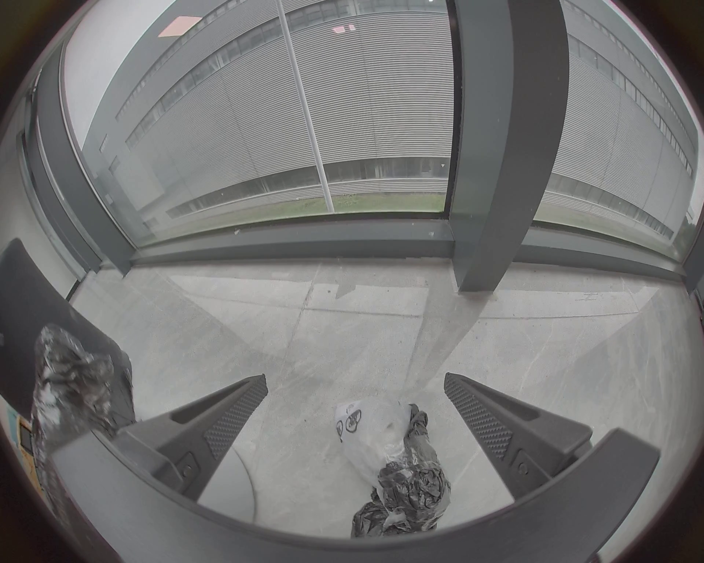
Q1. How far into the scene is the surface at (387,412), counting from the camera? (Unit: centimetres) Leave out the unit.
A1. 14.5

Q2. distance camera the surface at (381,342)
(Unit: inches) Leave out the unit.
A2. 10.5

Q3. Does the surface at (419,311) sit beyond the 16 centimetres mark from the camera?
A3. yep

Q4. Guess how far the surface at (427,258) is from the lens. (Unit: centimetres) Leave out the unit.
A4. 35.3

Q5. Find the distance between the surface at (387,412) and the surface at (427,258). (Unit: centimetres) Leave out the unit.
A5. 28.7

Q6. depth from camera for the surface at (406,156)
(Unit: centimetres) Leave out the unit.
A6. 29.3

